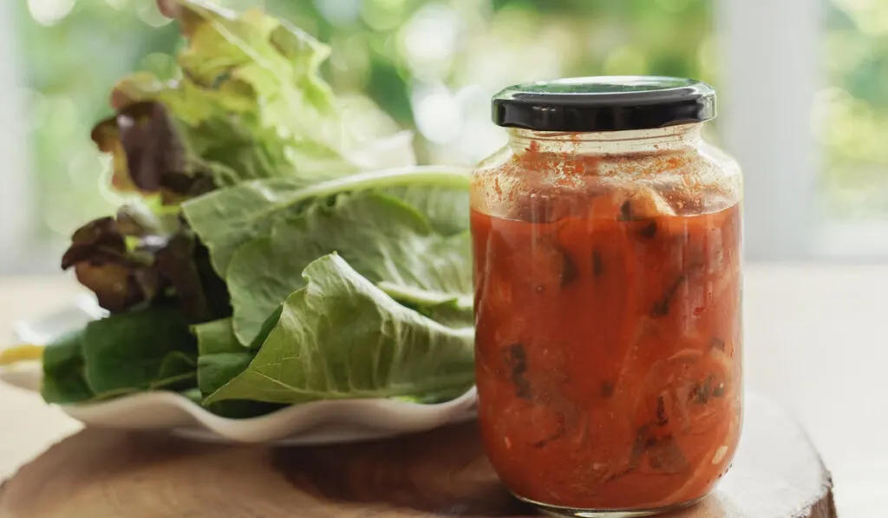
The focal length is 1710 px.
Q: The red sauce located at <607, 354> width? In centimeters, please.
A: About 8 cm across.
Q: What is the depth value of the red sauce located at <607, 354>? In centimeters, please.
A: The camera is 54 cm from the red sauce located at <607, 354>.
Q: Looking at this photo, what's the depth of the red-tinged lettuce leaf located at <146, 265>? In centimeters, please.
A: The camera is 66 cm from the red-tinged lettuce leaf located at <146, 265>.
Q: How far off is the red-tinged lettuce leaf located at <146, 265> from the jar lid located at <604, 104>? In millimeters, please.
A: I get 219 mm.
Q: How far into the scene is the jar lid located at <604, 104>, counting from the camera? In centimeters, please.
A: 52 cm.
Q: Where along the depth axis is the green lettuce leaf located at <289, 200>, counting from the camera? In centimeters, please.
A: About 65 cm.
